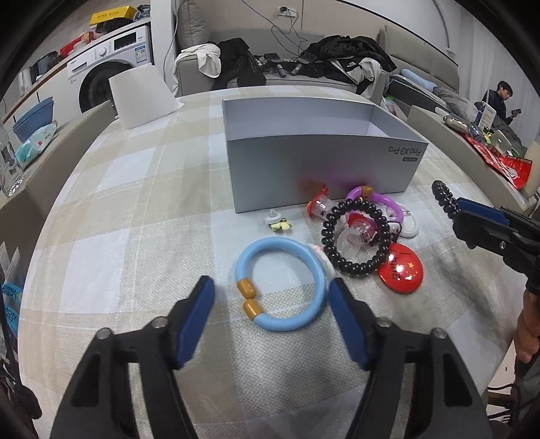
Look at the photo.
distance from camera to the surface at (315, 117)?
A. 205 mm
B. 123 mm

A. 205 mm

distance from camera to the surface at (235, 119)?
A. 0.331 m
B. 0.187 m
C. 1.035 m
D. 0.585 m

B. 0.187 m

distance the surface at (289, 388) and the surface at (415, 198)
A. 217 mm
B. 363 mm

A. 217 mm

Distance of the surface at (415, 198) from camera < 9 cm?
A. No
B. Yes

A. No

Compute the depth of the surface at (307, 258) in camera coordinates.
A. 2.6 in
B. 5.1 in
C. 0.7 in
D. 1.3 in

B. 5.1 in

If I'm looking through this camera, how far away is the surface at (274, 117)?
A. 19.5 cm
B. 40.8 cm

A. 19.5 cm

